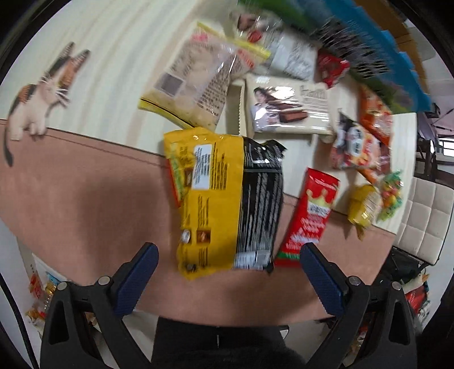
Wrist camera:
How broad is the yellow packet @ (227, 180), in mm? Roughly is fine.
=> 98 mm
